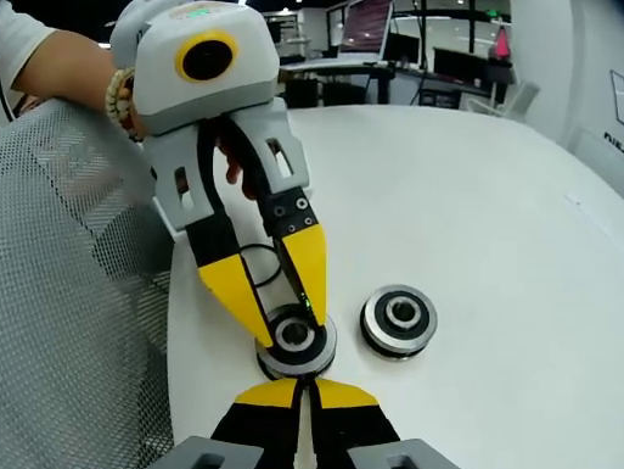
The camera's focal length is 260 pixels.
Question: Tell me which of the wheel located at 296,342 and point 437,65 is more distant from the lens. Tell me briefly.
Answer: Point 437,65 is the more distant one.

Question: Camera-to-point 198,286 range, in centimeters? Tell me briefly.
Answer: 16.8 cm.

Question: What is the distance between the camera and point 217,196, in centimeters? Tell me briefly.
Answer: Looks like 13.1 cm.

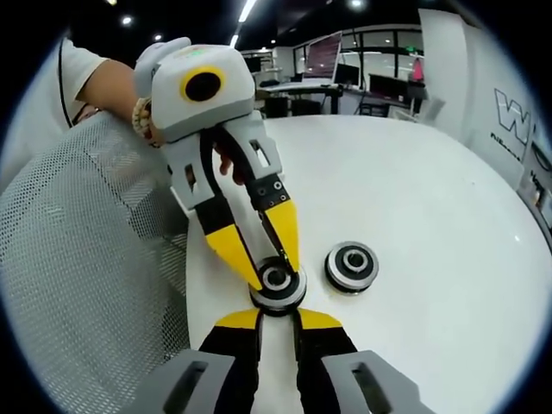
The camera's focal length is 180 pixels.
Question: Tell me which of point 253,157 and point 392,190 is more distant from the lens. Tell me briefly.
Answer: Point 392,190 is the more distant one.

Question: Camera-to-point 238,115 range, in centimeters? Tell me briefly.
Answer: 11.1 cm.

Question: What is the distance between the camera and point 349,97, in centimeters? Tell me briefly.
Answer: Looks like 161.0 cm.

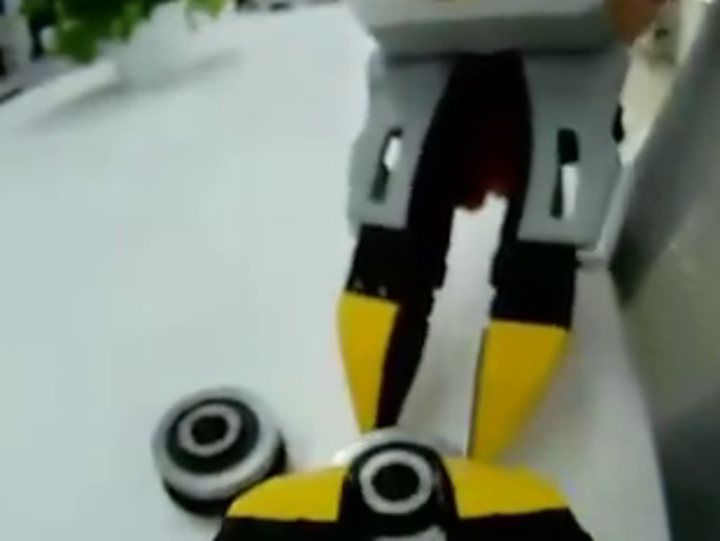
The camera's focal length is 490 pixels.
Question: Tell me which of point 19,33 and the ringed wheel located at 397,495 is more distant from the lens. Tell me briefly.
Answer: Point 19,33 is the more distant one.

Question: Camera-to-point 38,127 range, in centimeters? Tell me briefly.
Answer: 61.8 cm.

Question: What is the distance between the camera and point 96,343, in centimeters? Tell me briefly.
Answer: Looks like 21.1 cm.

